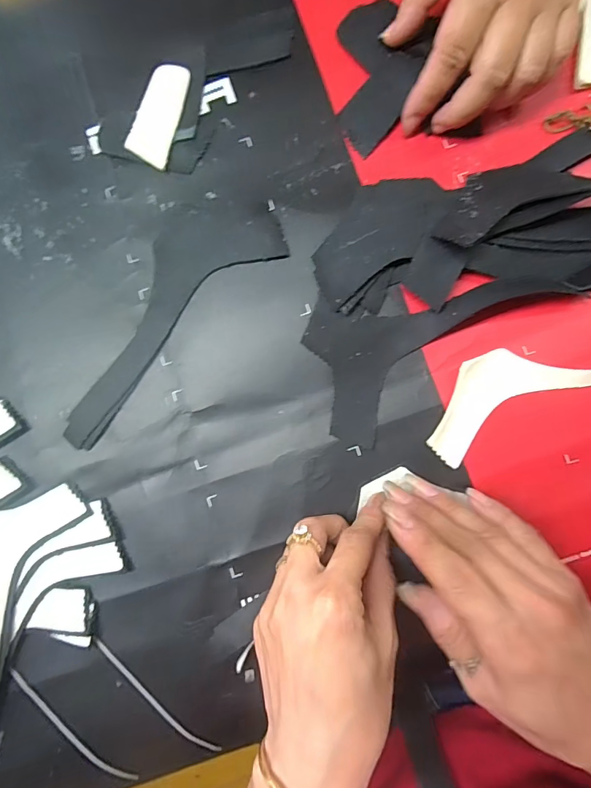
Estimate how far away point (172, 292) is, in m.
0.273
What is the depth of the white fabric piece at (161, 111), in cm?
27.8
